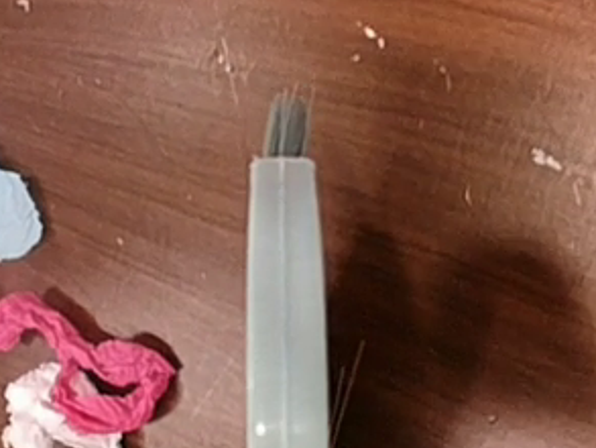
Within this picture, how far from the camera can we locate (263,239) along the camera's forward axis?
9.4 cm

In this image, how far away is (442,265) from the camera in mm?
185

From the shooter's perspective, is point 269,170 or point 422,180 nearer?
point 269,170

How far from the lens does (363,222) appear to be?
7.65 inches

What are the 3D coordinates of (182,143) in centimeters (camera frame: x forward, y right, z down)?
(21.8, -3.7, -2.6)

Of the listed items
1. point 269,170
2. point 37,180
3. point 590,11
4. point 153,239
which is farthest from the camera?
point 37,180

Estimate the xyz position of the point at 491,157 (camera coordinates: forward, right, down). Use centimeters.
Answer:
(18.1, 5.2, -1.8)

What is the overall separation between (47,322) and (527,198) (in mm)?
163

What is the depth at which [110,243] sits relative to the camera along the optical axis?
8.94 inches

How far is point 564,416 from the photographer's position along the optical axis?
17.0 cm

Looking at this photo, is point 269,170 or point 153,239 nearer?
point 269,170

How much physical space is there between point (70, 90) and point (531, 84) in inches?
6.13

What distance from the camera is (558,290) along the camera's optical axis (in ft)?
0.567

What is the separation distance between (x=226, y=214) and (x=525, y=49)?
100mm

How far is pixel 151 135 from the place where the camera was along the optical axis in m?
0.222

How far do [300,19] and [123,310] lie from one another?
0.361 feet

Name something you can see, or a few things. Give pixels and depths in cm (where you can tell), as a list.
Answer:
- pink strand (76, 361)
- white scrap (60, 438): 22.1 cm

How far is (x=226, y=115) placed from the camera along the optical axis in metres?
0.212
